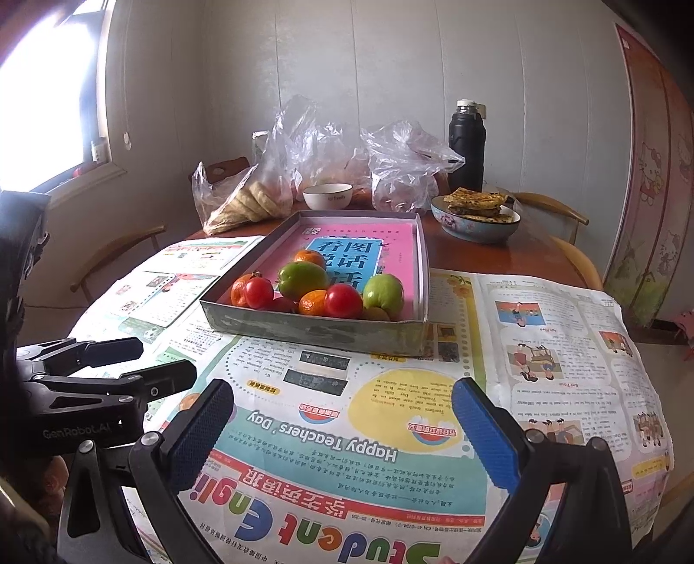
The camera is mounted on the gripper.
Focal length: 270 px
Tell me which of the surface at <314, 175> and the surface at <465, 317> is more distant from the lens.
The more distant is the surface at <314, 175>.
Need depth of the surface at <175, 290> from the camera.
35.1 cm from the camera.
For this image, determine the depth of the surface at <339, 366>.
About 22.4 cm from the camera.
